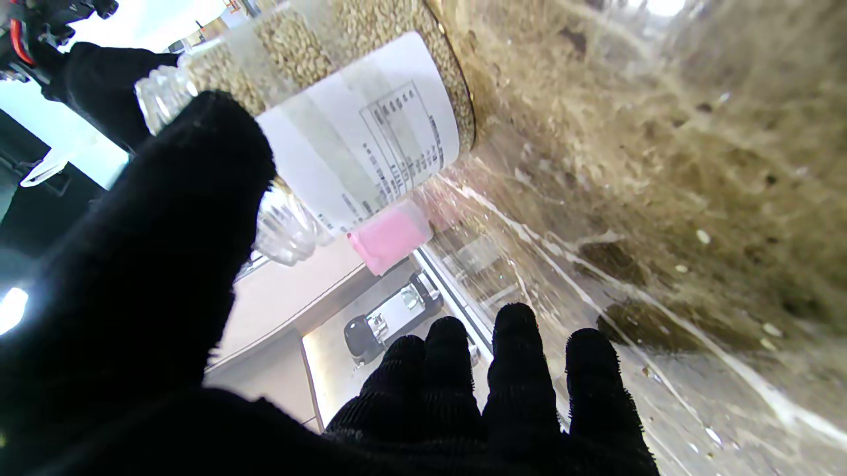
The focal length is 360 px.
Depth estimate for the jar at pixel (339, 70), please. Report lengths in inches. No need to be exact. The camera is 4 in from the jar at pixel (339, 70).
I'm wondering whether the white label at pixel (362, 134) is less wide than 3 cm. no
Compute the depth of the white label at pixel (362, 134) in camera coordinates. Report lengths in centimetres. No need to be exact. Roughly 12 cm from the viewpoint.
